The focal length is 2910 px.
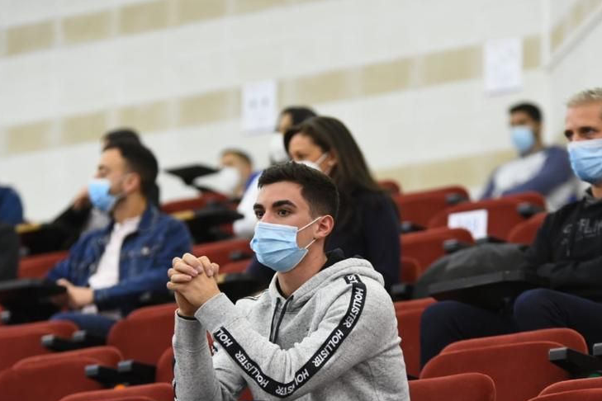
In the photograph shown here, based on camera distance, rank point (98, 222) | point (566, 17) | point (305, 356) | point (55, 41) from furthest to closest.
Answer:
point (55, 41) → point (566, 17) → point (98, 222) → point (305, 356)

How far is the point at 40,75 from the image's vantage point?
17355 mm

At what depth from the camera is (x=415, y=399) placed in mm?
6237

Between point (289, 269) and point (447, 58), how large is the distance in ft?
30.8

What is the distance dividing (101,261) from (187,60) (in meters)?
6.75

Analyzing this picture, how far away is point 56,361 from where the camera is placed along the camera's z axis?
7872 millimetres

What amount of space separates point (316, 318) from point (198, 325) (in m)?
0.23

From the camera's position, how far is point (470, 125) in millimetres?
15027

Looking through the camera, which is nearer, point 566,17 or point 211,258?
point 211,258

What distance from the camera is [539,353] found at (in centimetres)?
629

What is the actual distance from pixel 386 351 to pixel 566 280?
1.75m

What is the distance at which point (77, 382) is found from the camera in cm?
783

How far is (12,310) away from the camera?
994cm

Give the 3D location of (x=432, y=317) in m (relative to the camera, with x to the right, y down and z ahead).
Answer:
(0.33, 0.29, 7.32)

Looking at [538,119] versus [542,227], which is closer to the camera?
[542,227]

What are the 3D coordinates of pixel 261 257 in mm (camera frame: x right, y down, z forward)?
(-80, 116, 5895)

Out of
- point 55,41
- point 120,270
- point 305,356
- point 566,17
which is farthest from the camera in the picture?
point 55,41

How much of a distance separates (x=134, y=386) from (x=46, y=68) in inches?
402

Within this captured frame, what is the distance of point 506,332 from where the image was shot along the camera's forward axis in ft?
24.6

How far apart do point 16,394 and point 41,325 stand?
38.7 inches

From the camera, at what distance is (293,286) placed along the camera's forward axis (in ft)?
19.7

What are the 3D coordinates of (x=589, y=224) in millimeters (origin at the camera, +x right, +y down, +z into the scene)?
(760, 62, 7683)

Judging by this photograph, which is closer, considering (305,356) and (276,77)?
(305,356)
